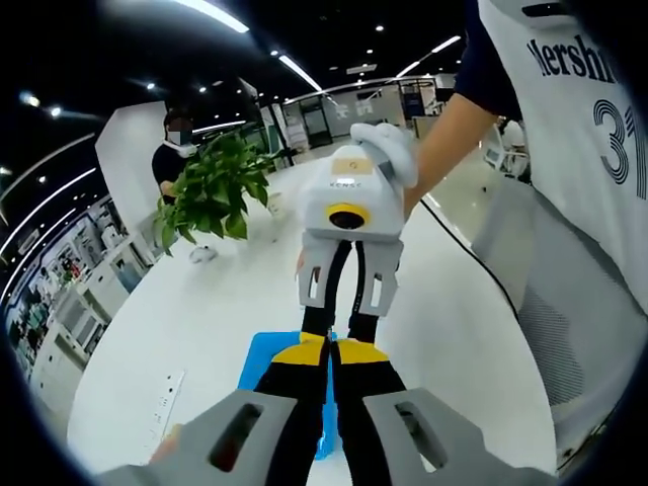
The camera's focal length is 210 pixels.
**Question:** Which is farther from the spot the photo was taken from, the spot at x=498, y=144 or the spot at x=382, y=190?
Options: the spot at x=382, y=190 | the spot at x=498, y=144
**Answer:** the spot at x=498, y=144

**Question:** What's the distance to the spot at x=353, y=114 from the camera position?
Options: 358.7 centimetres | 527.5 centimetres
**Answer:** 527.5 centimetres

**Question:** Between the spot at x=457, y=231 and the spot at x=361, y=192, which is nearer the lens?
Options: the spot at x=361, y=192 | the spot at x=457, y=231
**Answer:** the spot at x=361, y=192

